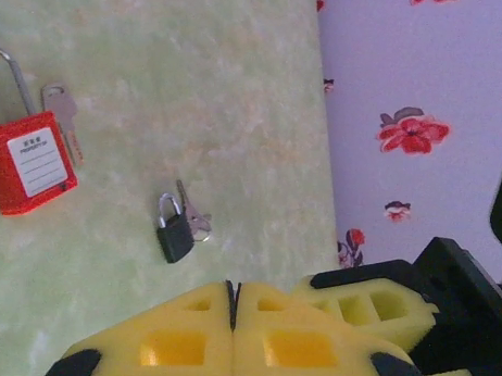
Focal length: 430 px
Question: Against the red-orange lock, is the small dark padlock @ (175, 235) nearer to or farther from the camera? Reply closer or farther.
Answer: farther

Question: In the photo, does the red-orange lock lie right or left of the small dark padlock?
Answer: left

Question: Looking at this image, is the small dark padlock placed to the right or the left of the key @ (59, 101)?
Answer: right

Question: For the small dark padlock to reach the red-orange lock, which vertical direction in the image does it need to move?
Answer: up

